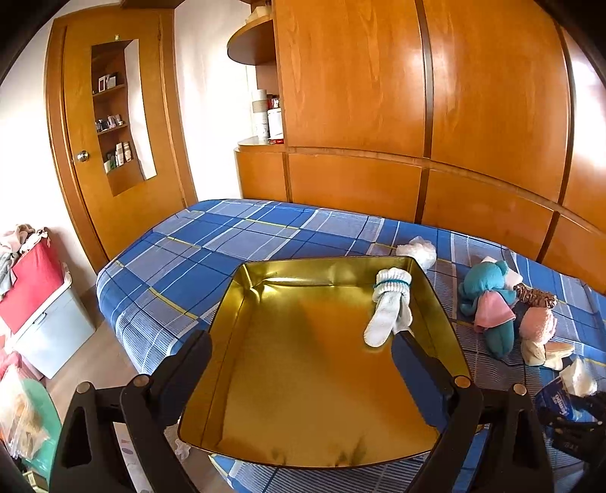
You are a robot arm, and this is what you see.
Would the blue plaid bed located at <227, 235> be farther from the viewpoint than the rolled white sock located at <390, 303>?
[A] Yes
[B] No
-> A
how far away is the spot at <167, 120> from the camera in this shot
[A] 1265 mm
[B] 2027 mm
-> A
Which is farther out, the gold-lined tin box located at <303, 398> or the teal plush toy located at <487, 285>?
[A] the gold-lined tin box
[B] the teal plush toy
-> B
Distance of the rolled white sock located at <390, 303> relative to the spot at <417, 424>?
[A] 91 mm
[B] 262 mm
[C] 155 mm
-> C
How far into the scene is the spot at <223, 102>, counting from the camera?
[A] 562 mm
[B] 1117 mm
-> B
